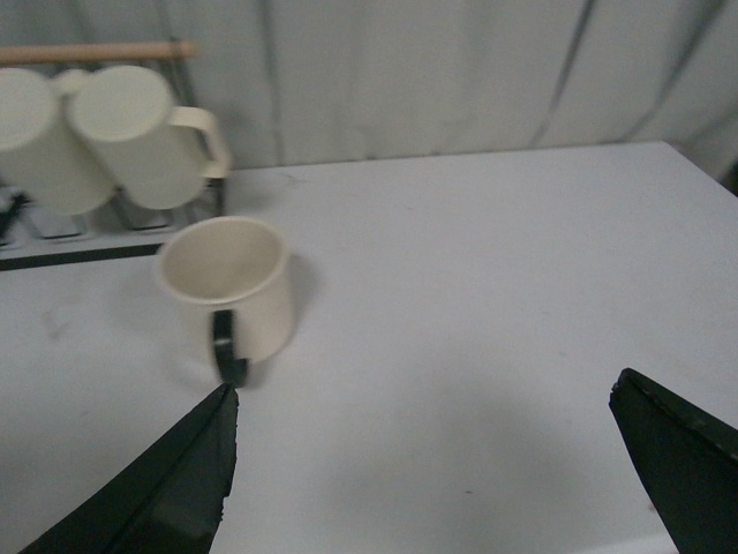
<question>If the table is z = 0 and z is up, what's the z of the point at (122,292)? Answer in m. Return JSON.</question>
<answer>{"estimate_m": 0.000}</answer>
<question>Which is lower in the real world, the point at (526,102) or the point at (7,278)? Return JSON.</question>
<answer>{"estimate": "point at (7,278)"}</answer>
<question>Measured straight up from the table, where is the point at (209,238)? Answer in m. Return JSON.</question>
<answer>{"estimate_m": 0.074}</answer>
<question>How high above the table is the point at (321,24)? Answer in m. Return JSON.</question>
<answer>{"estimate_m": 0.172}</answer>
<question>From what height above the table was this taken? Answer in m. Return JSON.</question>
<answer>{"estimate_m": 0.313}</answer>
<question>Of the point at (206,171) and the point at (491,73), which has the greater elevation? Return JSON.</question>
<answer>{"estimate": "point at (491,73)"}</answer>
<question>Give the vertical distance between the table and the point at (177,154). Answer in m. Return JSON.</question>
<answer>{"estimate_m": 0.114}</answer>
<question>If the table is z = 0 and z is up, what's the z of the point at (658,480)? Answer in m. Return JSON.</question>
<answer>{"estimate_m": 0.227}</answer>
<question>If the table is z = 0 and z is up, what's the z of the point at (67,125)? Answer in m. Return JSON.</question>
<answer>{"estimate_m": 0.145}</answer>
